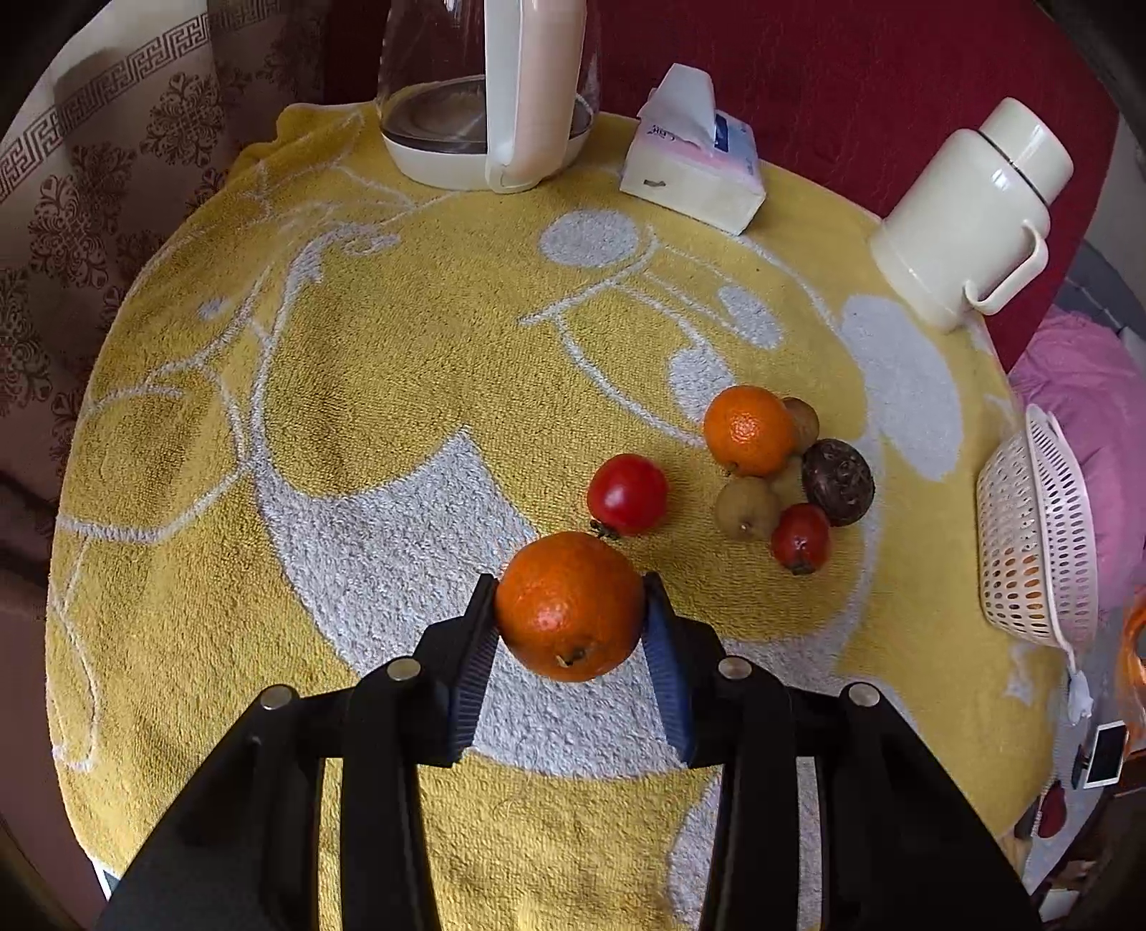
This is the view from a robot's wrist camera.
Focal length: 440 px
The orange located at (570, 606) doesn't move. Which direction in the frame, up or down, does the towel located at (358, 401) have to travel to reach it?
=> Down.
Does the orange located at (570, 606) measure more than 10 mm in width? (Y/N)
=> Y.
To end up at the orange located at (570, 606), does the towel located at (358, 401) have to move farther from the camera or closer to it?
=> Closer.
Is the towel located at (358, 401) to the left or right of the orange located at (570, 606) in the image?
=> Left.
